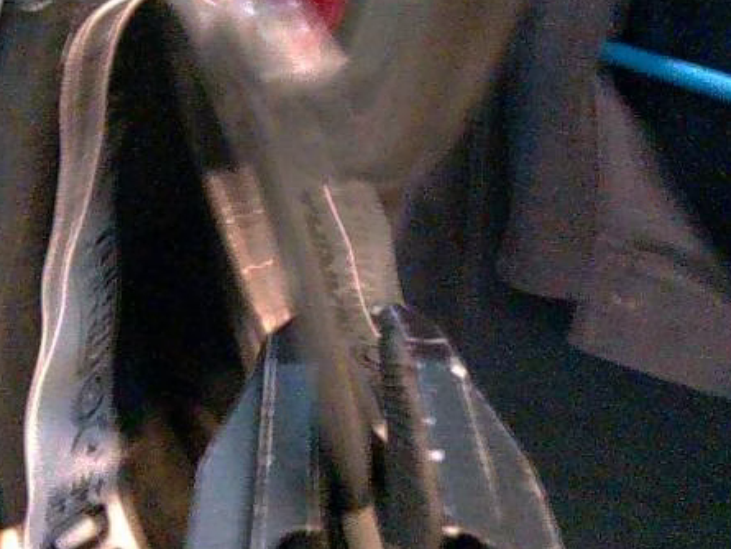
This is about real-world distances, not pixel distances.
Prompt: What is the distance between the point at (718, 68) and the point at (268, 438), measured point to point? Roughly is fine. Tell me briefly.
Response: Straight line: 154 mm.

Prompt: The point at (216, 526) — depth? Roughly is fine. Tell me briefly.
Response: Approximately 67 mm.

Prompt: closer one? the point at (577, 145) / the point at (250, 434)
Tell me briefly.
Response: Going with the point at (250, 434).

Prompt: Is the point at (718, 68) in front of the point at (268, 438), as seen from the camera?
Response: No

